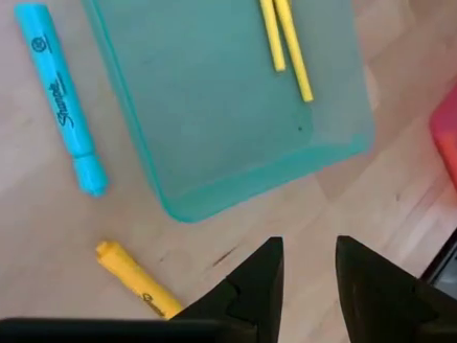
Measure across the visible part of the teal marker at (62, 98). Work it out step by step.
Real span ~ 1.7 cm
Edge pixels: (50, 103), (75, 94)
Apparent span = sqrt((75 - 50)**2 + (103 - 94)**2) = 27 px
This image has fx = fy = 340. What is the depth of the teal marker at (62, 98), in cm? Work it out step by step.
Depth = focal length * real span / apparent span = 340 * 1.7 / 27 = 21.4 cm
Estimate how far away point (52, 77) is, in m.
0.218
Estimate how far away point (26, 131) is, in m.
0.222
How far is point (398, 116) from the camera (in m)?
0.423
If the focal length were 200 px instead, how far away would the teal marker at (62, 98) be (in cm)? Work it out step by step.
Depth = focal length * real span / apparent span = 200 * 1.7 / 27 = 12.6 cm
